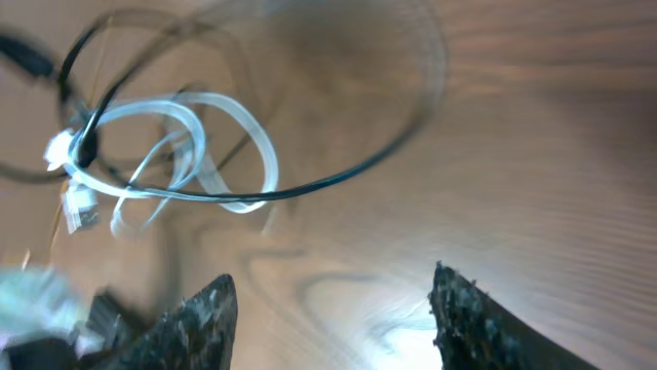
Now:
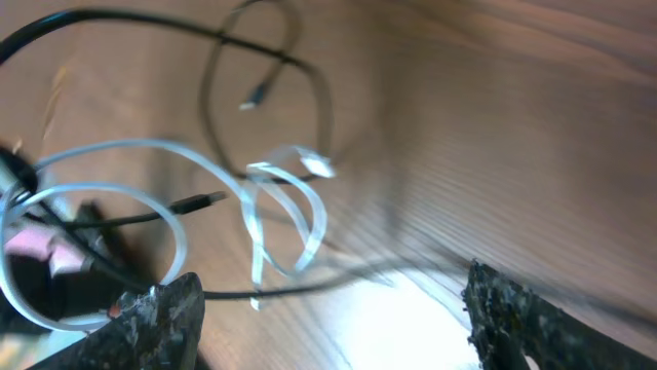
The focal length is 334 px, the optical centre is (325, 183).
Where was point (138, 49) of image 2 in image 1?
[137, 150]
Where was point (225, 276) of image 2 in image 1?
[240, 319]
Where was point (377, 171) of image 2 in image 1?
[345, 194]
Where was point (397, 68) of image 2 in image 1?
[344, 118]
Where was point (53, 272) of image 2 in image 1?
[81, 355]
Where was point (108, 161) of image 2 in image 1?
[118, 251]
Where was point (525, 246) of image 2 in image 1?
[458, 218]
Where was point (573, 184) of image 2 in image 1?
[476, 166]
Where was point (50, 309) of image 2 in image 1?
out of view
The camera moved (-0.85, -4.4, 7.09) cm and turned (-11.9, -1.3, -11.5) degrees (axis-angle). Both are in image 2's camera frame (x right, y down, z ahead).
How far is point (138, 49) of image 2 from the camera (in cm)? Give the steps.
Same point in image 1: (137, 150)
Lens distortion: small
Without the rotation = (137, 150) rotated by (11.9, 1.3, 11.5) degrees = (155, 40)
Shift in x = 155 − 138 = 17 px
Pixels from centre = 155 − 325 = -170 px
Depth = (focal length × move right − pixels from centre × move ahead) ÷ shift = (334 × (-0.85) − (-170) × 7.09) ÷ 17 = (-283.9 − (-1205.3)) ÷ 17 = 921.4 ÷ 17 = 54.2 cm
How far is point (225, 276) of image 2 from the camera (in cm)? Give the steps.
Same point in image 1: (240, 319)
Lens distortion: small
Without the rotation = (240, 319) rotated by (11.9, 1.3, 11.5) degrees = (235, 226)
Shift in y = 226 − 276 = -50 px
Pixels from centre = 226 − 183 = 43 px
Depth = (focal length × move down − pixels from centre × move ahead) ÷ shift = (334 × (-4.4) − 43 × 7.09) ÷ (-50) = (-1469.6 − 304.87) ÷ (-50) = -1774.47 ÷ (-50) = 35.5 cm
